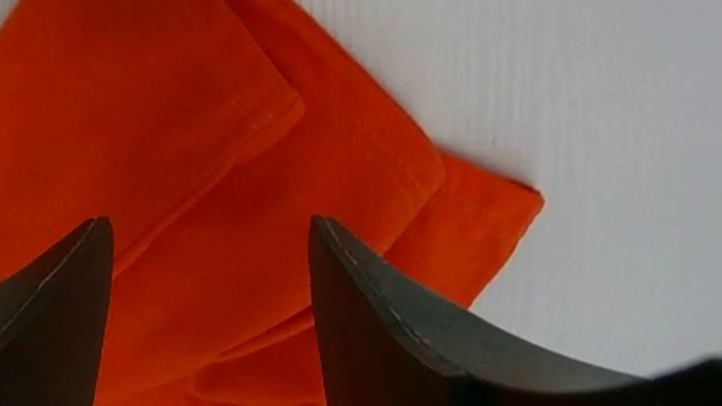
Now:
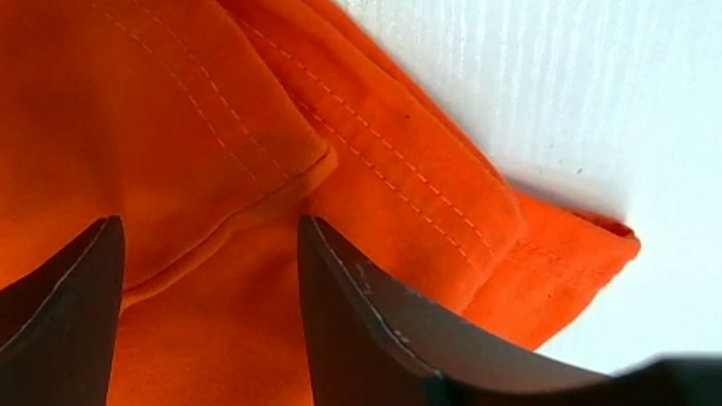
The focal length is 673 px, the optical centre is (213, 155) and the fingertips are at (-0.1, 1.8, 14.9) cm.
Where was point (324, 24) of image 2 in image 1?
[297, 20]
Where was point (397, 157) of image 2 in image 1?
[350, 114]
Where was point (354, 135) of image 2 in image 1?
[320, 97]
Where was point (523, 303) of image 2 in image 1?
[460, 247]
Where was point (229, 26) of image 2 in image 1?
[234, 21]
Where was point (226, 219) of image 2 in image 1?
[229, 154]
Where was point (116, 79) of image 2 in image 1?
[158, 59]
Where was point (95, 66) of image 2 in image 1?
[145, 49]
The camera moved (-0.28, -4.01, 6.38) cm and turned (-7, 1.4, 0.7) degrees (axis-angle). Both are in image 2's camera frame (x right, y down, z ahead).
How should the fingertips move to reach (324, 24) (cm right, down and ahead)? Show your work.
Same point in image 1: (297, 20)
Lens distortion: small
Without the rotation = (297, 20) rotated by (7, -1.4, -0.7) degrees = (281, -69)
Parallax in y = -69 - 24 = -93 px
Pixels from centre = -69 - 155 = -224 px
Depth = (focal length * move down - pixels from centre * move ahead) / parallax = (673 * (-4.01) - (-224) * 6.38) / (-93) = (-2698.73 - (-1429.12)) / (-93) = -1269.61 / (-93) = 13.7 cm
Right of the camera = (x - centre x) * depth / focal length = (324 - 213) * 13.7 / 673 = 2.3 cm
Down from the camera = (y - centre y) * depth / focal length = (24 - 155) * 13.7 / 673 = -2.7 cm
Offset = (right, down, depth) - fingertips = (2.3, -2.7, 13.7) - (-0.1, 1.8, 14.9) = (2.4, -4.5, -1.2) cm
Between the fingers? no
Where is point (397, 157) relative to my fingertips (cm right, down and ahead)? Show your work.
Same point in image 1: (350, 114)
Lens distortion: small
Without the rotation = (350, 114) rotated by (7, -1.4, -0.7) degrees = (334, 29)
Parallax in y = 29 - 157 = -128 px
Pixels from centre = 29 - 155 = -126 px
Depth = (focal length * move down - pixels from centre * move ahead) / parallax = (673 * (-4.01) - (-126) * 6.38) / (-128) = (-2698.73 - (-803.88)) / (-128) = -1894.85 / (-128) = 14.8 cm
Right of the camera = (x - centre x) * depth / focal length = (397 - 213) * 14.8 / 673 = 4.0 cm
Down from the camera = (y - centre y) * depth / focal length = (157 - 155) * 14.8 / 673 = 0.0 cm
Offset = (right, down, depth) - fingertips = (4.0, 0.0, 14.8) - (-0.1, 1.8, 14.9) = (4.1, -1.8, -0.1) cm
Between the fingers? maybe
